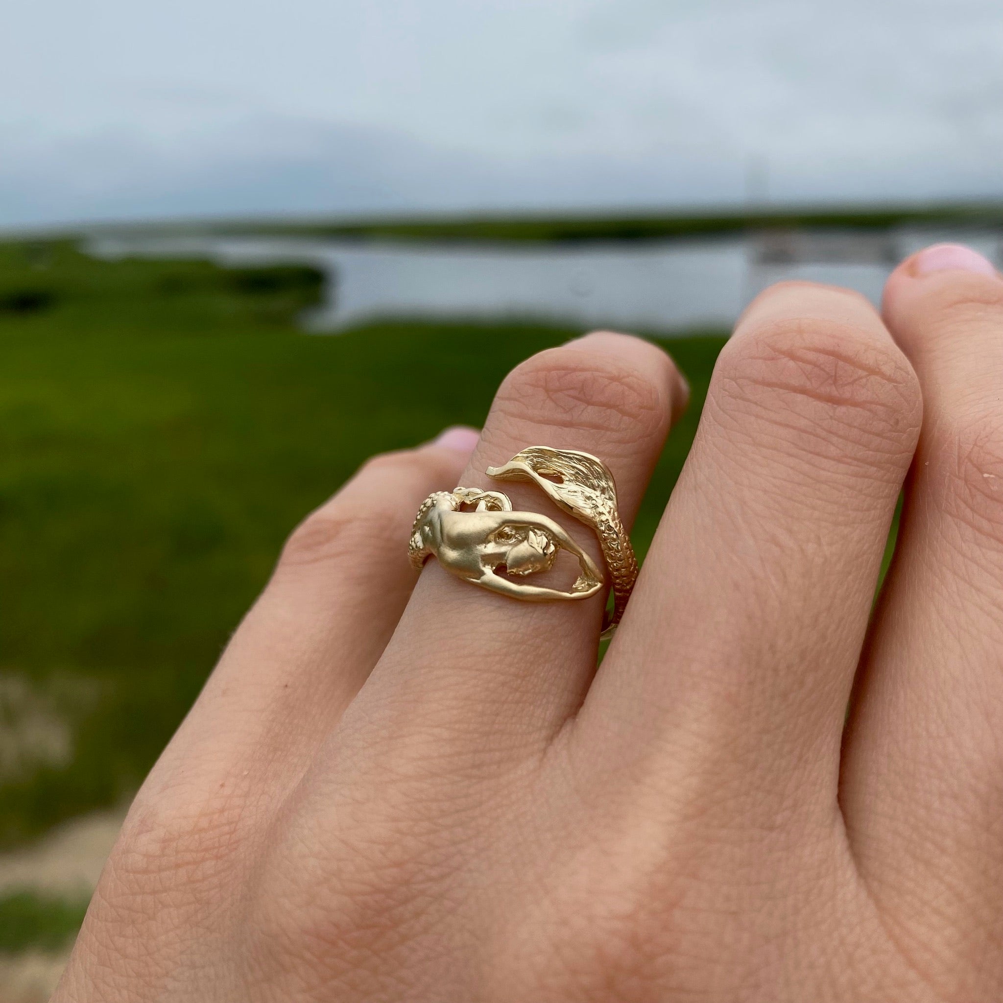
d(the gold ring @ (529, 530), pixel (676, 772)) ... 2.6 centimetres
the gold ring @ (529, 530) distance from lens ... 9.8 centimetres
depth reading for pixel (837, 852) ... 8.7 centimetres
pixel (590, 784) range from camera ... 8.7 centimetres
depth reading for pixel (676, 772) ... 8.6 centimetres
3D distance between pixel (811, 769) and pixel (590, 784) ... 1.9 centimetres
depth reading for pixel (811, 769) ... 8.8 centimetres
